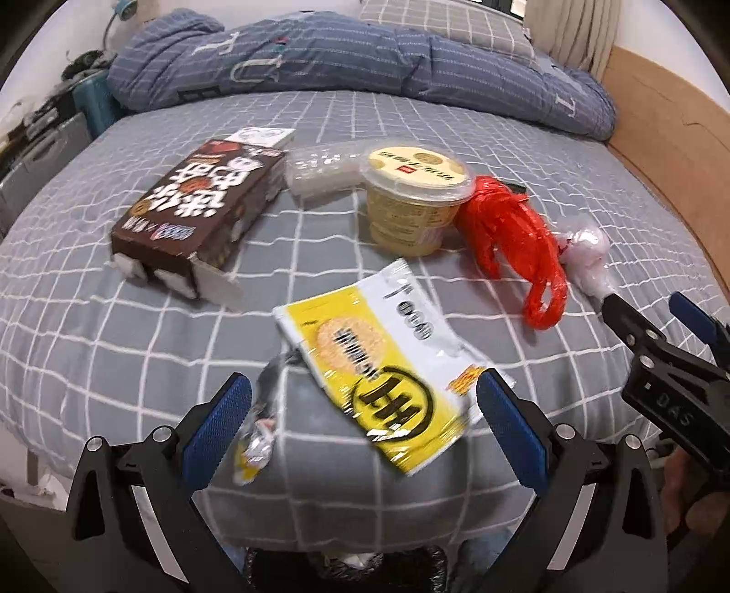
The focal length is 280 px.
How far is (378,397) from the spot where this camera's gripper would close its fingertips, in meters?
0.015

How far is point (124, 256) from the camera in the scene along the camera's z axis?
0.146 metres

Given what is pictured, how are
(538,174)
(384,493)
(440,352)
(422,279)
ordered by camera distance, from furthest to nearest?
(538,174)
(422,279)
(440,352)
(384,493)

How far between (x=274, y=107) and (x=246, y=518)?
66.5 cm

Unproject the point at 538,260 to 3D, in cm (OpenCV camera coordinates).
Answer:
(10.7, -2.4, 14.6)

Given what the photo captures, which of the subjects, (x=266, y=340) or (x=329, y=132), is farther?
(x=329, y=132)

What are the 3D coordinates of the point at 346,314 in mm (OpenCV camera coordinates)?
(-9, 9, 163)

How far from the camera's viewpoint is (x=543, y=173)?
1.255 feet

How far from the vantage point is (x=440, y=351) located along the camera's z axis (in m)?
0.150

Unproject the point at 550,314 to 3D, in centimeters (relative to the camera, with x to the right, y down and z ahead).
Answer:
(11.5, 0.9, 14.4)

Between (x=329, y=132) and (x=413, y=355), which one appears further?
(x=329, y=132)

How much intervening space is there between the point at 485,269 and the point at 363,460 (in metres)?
0.163

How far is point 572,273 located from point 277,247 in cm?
27.0

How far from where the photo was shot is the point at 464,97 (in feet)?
1.968

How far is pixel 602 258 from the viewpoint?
0.190 metres

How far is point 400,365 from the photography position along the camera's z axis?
146 millimetres

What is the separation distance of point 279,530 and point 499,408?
128 millimetres

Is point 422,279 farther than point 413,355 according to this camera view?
Yes

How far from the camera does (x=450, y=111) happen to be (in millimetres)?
584

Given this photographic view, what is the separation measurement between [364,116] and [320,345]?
0.501 meters

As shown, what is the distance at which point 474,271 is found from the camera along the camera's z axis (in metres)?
0.210

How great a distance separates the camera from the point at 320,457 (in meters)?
0.123

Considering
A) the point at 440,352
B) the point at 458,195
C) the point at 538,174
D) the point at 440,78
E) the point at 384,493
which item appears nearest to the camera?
the point at 384,493

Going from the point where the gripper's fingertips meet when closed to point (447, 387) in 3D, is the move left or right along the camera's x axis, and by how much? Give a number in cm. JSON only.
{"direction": "right", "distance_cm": 4.4}

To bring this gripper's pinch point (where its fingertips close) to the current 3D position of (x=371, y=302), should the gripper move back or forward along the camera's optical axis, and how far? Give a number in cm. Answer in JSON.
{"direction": "forward", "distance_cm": 4.1}

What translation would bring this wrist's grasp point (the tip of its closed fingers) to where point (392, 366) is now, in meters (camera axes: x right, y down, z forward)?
(0.016, 0.001, 0.014)

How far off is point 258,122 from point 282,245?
36.7cm
